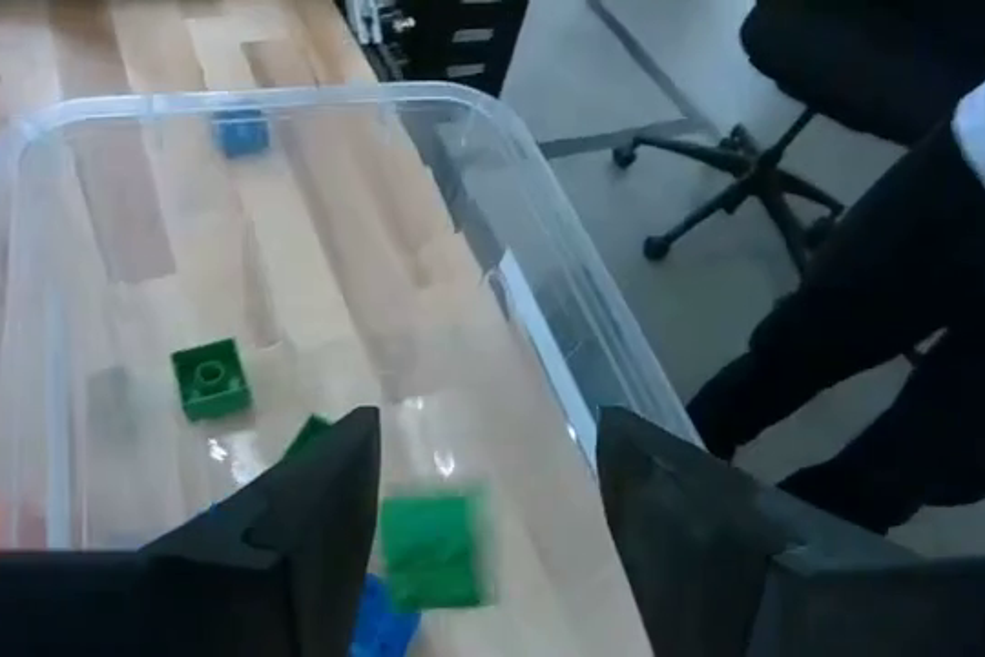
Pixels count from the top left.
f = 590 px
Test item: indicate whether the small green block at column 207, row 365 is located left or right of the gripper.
Should be left.
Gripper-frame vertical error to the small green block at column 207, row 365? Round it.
It's 6cm down.
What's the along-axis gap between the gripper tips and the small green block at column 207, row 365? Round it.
Approximately 17cm.
